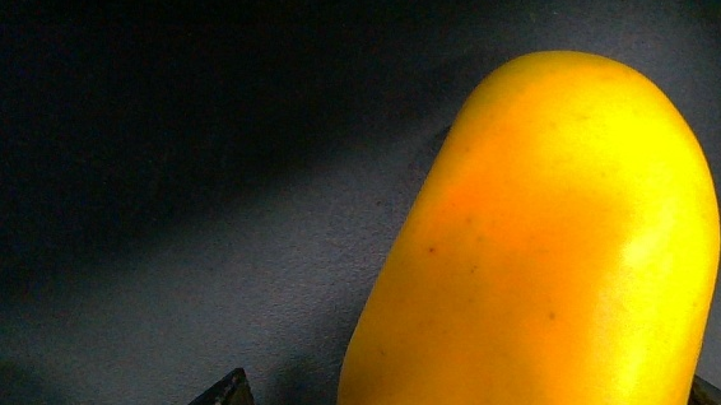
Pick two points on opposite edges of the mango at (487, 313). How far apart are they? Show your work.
Real size ≈ 5.3 cm
Edge pixels: (375, 285), (695, 365)
Apparent size = √((695 − 375)² + (365 − 285)²) = 330 px
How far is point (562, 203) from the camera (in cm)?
7.3
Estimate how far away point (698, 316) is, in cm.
7.6
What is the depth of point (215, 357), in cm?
12.4
